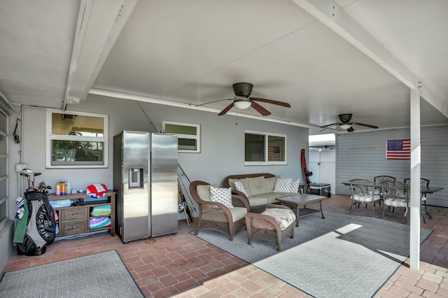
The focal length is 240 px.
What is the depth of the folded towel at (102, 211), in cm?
422.7
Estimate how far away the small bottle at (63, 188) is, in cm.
408.0
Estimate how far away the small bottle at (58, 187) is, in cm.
401.6
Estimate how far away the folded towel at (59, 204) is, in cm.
392.6
